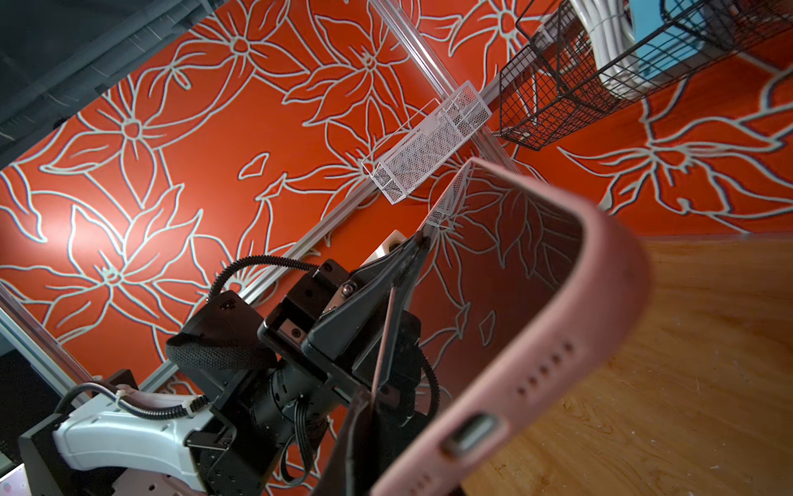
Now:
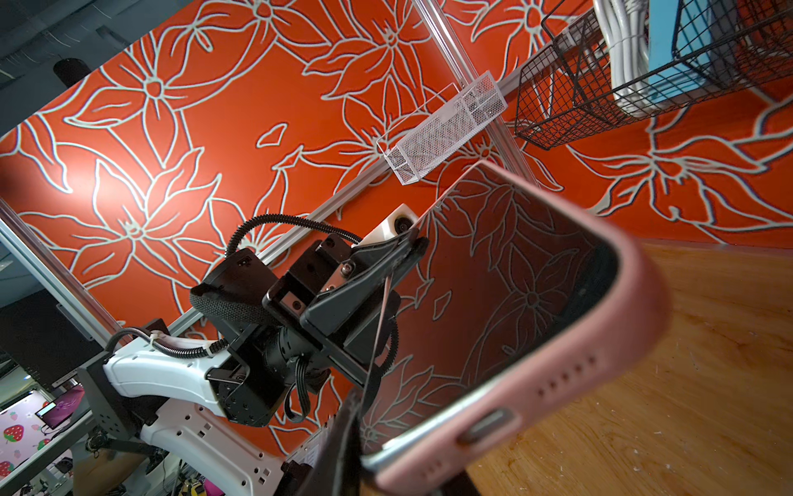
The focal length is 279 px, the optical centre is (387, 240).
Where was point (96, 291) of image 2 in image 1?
[70, 345]
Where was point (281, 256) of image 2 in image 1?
[268, 290]
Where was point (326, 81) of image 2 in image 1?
[307, 108]
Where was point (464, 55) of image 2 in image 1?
[444, 70]
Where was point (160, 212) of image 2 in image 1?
[139, 254]
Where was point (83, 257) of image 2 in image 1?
[57, 309]
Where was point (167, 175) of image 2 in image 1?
[146, 216]
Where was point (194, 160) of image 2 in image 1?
[174, 198]
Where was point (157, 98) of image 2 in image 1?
[136, 139]
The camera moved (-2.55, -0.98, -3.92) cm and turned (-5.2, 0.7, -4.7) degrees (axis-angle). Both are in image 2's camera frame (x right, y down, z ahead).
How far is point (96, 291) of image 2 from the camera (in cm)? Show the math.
Match in image 1: (70, 345)
Lens distortion: small
Corrected for the turn = (70, 345) rotated by (5.2, -0.7, 4.7) degrees = (64, 292)
Disparity in x = 64 - 96 = -32 px
Pixels from centre = 64 - 387 = -323 px
Depth = (focal length * move right - pixels from centre * move ahead) / disparity = (279 * (-2.55) - (-323) * (-3.92)) / (-32) = (-711.45 - 1266.16) / (-32) = -1977.61 / (-32) = 61.8 cm
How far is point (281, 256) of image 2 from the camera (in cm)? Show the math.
Match in image 1: (268, 290)
Lens distortion: small
Corrected for the turn = (268, 290) rotated by (5.2, -0.7, 4.7) degrees = (263, 254)
Disparity in x = 263 - 281 = -18 px
Pixels from centre = 263 - 387 = -124 px
Depth = (focal length * move right - pixels from centre * move ahead) / disparity = (279 * (-2.55) - (-124) * (-3.92)) / (-18) = (-711.45 - 486.08) / (-18) = -1197.53 / (-18) = 66.5 cm
